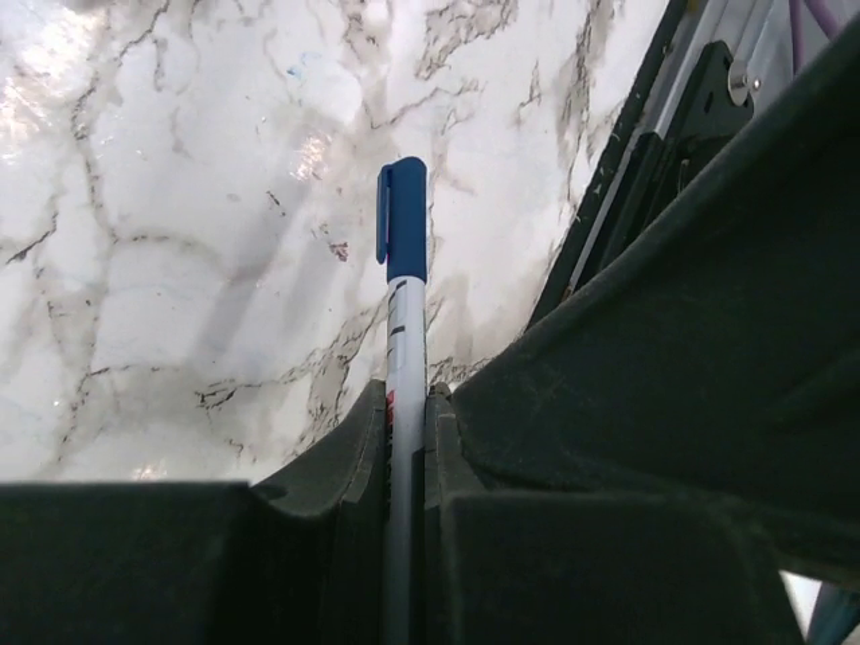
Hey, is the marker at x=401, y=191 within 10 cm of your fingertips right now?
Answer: Yep.
